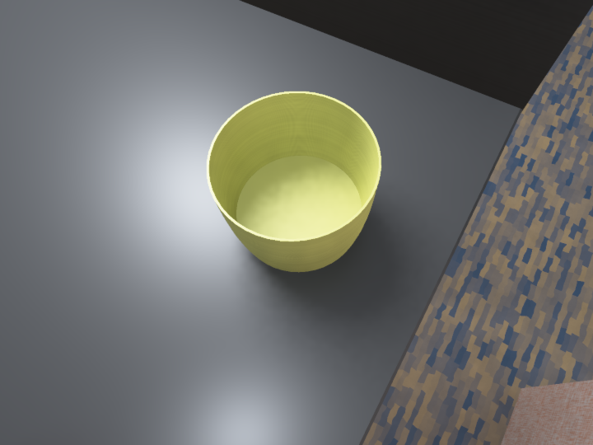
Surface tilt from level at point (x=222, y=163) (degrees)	88
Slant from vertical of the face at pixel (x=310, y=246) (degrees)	1
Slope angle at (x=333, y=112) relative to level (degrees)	89
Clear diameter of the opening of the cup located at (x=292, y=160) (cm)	9.7
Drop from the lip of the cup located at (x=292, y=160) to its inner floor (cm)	6.4
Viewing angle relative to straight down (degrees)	24
